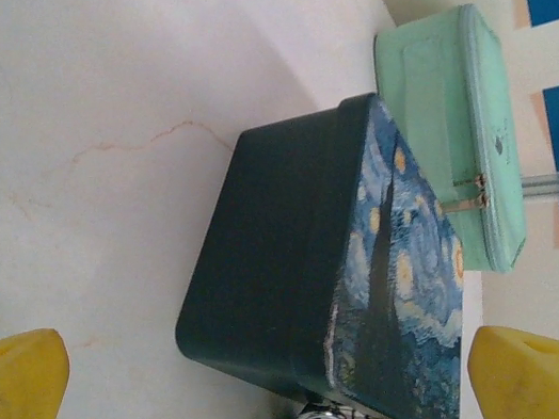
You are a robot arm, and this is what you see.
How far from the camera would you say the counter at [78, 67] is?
15.0 centimeters
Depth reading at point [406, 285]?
20.1 centimeters
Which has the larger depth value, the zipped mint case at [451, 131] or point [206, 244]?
The zipped mint case at [451, 131]
